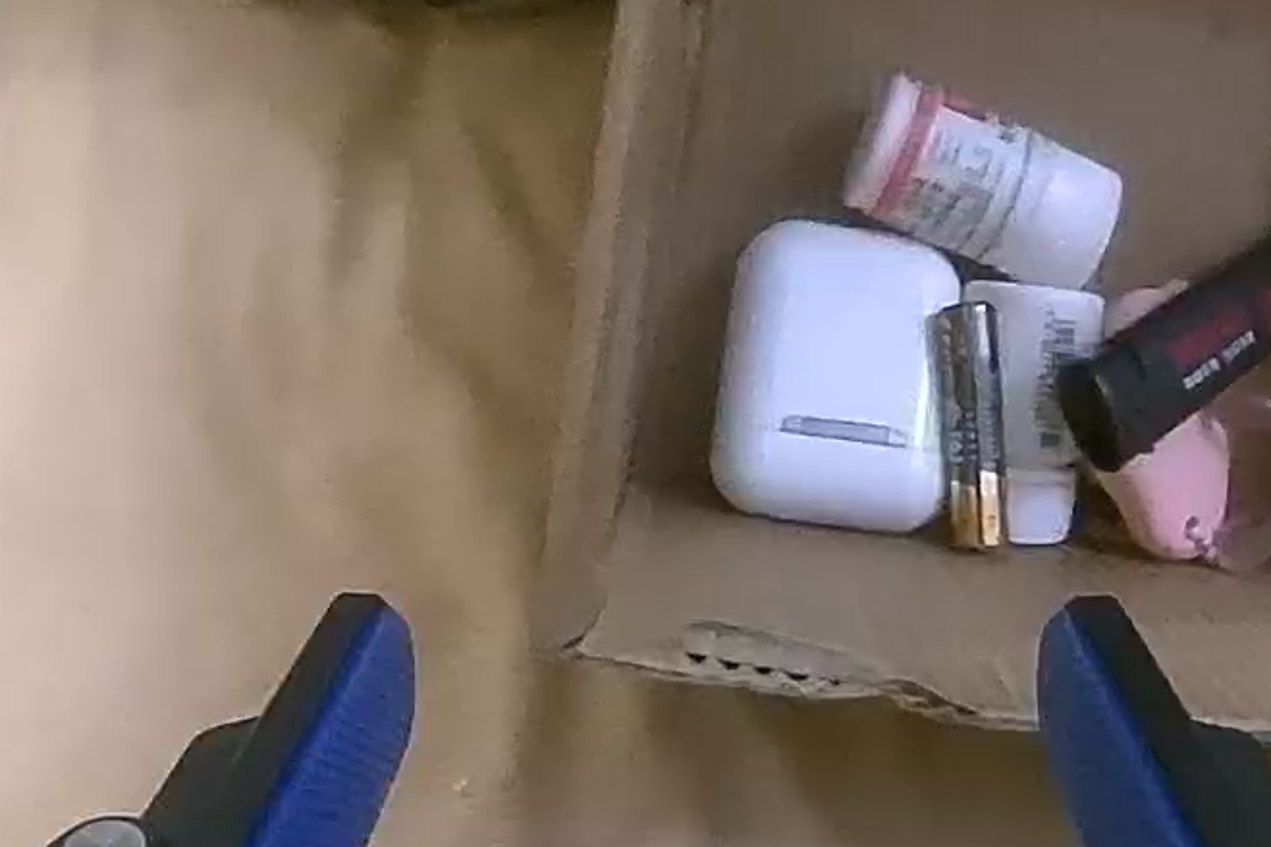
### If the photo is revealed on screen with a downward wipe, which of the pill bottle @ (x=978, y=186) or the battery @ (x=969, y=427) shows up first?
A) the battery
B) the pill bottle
B)

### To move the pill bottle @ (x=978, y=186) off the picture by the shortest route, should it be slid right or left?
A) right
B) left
A)

